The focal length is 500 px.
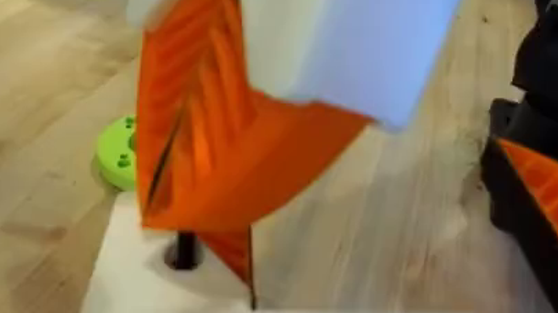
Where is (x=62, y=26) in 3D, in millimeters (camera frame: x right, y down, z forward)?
(-260, -156, 585)

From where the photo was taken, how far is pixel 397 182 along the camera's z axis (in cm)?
44.6

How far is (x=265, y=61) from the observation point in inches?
4.04

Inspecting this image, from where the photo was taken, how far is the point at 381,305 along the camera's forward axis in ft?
1.14

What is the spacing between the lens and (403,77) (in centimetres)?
11.1

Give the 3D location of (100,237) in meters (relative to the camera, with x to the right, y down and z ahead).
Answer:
(-0.127, 0.058, 0.353)

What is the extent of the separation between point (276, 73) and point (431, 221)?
34.5 centimetres

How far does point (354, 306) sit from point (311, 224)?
7.4 cm

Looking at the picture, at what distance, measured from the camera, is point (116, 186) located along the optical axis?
39.0 cm

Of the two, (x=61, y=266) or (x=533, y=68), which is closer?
(x=61, y=266)

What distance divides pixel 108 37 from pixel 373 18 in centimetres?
53.7

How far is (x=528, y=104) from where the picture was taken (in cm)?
43.2

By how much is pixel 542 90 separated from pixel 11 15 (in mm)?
575

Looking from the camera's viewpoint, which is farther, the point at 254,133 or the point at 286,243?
the point at 286,243

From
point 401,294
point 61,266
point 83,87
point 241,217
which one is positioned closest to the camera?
point 241,217

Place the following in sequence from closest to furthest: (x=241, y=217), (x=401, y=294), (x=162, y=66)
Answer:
(x=241, y=217) → (x=162, y=66) → (x=401, y=294)

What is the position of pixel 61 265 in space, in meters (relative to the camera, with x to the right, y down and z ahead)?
(-0.146, 0.073, 0.332)

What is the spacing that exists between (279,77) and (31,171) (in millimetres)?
357

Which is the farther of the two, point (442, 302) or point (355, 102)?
point (442, 302)

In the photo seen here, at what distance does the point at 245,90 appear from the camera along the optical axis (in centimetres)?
11.9

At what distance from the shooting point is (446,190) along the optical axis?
1.467 feet

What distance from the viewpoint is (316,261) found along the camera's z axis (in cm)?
36.6

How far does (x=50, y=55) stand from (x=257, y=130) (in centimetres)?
49.6
